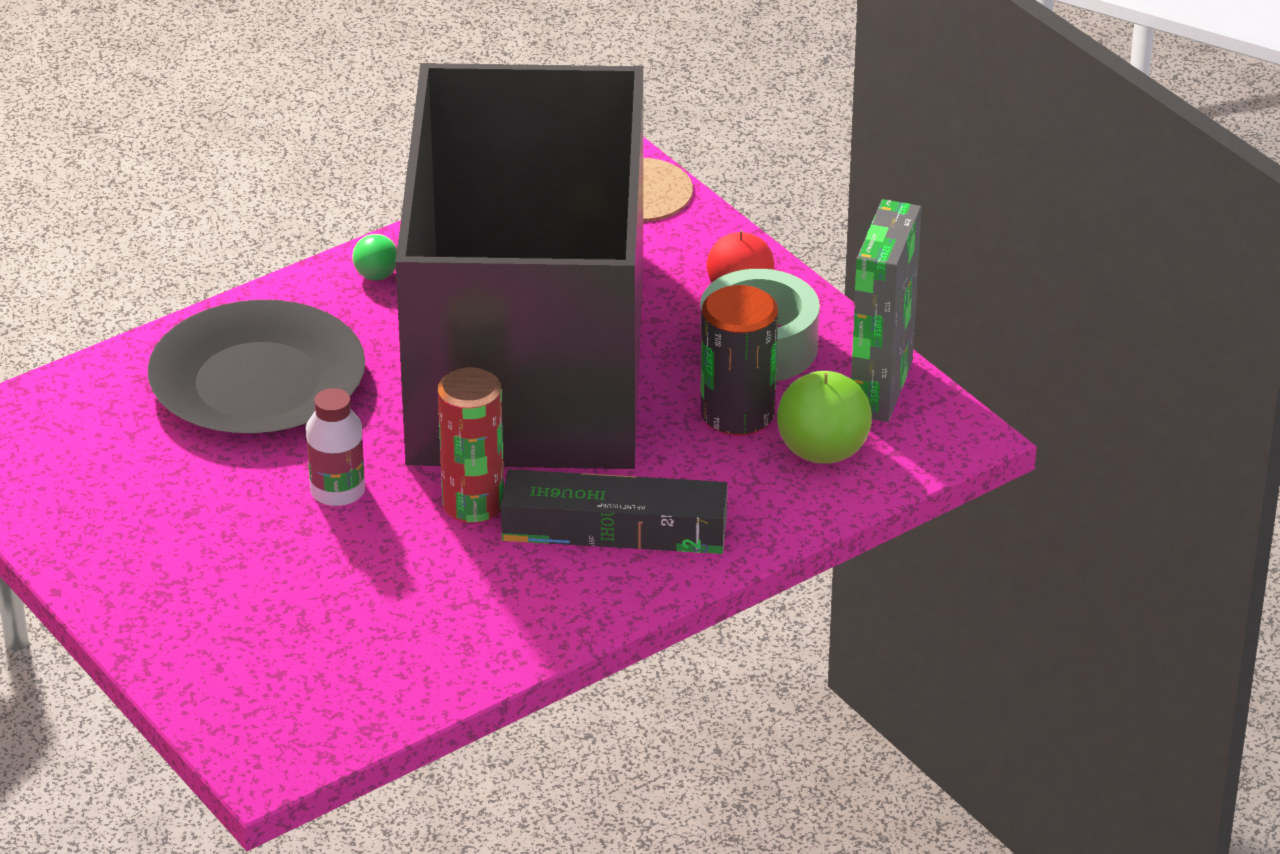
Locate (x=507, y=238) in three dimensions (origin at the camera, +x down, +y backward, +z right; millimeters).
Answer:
(-174, -3528, -123)

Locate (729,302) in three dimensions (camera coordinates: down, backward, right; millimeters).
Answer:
(-108, -3304, 77)

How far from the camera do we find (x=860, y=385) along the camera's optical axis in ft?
11.000

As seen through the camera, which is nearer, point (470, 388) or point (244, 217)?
point (470, 388)

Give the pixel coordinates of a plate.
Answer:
(254, 365)

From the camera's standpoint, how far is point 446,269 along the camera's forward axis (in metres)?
3.189

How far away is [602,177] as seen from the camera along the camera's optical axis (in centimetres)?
348.2

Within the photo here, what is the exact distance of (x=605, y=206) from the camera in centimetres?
350.3

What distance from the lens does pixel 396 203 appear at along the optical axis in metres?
5.190

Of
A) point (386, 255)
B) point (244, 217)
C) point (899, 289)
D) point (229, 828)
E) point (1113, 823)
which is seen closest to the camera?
point (229, 828)

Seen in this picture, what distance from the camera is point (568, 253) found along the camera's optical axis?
353.7cm

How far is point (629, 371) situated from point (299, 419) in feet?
1.008

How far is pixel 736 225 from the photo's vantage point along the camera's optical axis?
360.1 centimetres

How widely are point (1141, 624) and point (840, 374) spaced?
67.5 centimetres

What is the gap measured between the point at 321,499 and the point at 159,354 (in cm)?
24.2

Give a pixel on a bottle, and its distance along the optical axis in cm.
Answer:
(335, 450), 324.2 cm

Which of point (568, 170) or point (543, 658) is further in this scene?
point (568, 170)

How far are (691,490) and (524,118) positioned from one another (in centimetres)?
42.0

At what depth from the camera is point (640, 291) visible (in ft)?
11.284
